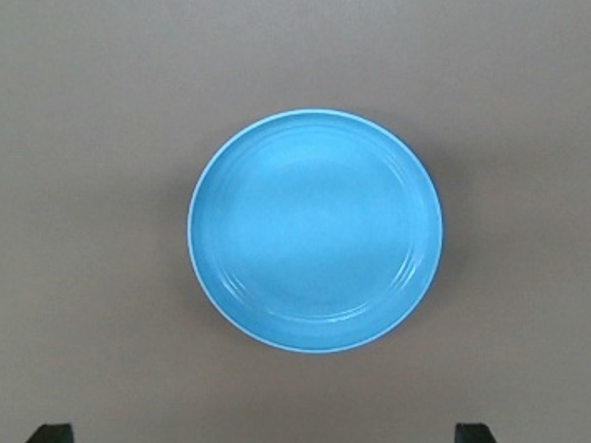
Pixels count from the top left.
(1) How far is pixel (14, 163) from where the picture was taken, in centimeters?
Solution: Somewhere near 51.7 centimeters.
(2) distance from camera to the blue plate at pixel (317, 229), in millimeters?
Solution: About 518 millimeters from the camera.
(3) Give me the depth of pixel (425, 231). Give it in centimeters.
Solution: 50.4 centimeters or so.
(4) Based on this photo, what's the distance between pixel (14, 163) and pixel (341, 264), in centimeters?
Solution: Estimated: 27.5 centimeters.
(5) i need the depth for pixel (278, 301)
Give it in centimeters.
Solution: It's 53.4 centimeters away.
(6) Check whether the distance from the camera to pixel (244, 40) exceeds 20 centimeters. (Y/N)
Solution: Y
